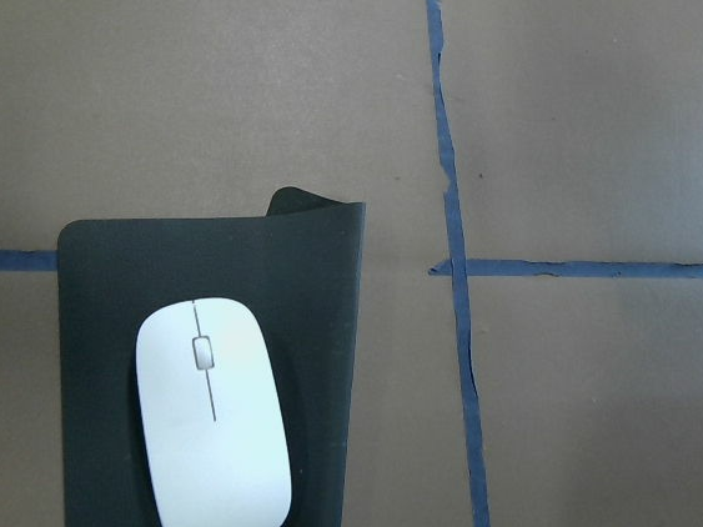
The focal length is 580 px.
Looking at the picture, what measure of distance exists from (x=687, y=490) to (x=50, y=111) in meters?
0.411

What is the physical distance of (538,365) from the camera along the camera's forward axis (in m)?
0.333

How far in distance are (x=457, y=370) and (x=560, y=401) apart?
0.067 metres

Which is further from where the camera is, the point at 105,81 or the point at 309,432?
the point at 105,81

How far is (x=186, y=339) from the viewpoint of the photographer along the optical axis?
255 mm

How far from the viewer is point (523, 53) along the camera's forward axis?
0.387 m

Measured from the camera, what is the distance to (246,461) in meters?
0.248

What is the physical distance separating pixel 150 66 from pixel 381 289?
169mm

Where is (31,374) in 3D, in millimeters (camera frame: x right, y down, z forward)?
(-140, 49, 254)

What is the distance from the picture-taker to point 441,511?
0.295 meters

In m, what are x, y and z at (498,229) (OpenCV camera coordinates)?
(0.088, -0.020, 0.347)

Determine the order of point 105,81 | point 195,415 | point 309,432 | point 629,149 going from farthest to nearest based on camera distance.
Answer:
point 629,149 > point 105,81 > point 309,432 > point 195,415

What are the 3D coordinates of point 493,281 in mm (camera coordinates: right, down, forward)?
(83, 11, 337)

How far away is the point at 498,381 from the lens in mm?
323

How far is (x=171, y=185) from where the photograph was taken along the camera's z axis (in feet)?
0.964

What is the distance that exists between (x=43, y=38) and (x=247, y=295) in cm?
16.6

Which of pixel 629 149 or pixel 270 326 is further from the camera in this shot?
pixel 629 149

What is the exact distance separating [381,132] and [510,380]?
0.522ft

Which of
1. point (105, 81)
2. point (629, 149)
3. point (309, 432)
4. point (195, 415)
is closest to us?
point (195, 415)

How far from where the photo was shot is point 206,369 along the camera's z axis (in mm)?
252

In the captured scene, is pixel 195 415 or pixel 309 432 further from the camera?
pixel 309 432

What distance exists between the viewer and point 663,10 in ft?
1.446

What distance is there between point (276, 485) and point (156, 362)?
0.243 ft
